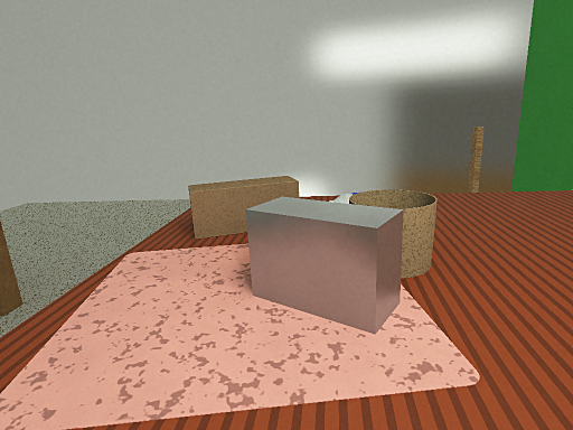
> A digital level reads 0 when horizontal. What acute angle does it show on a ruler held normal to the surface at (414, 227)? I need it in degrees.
1
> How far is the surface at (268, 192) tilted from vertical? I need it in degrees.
0
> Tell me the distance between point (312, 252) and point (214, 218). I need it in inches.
9.7
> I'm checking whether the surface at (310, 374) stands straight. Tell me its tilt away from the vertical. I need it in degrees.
90
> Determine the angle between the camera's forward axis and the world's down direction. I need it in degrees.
75
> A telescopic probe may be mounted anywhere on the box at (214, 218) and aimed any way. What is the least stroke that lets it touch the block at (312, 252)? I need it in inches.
6.1
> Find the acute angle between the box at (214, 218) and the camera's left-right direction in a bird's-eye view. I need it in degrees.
16
